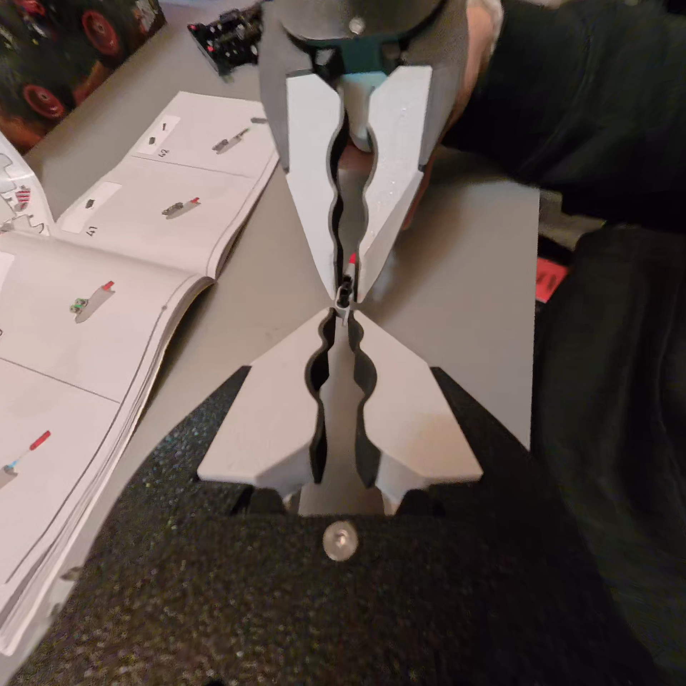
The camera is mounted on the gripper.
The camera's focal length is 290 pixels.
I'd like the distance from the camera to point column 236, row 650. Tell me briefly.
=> About 39 mm.
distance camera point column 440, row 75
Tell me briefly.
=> 120 mm or so.
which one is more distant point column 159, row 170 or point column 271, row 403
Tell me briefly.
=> Point column 159, row 170 is more distant.
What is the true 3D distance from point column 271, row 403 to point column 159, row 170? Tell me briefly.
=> Close to 254 mm.
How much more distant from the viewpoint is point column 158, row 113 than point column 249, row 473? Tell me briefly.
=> By about 203 mm.
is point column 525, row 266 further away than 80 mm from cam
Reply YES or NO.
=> YES
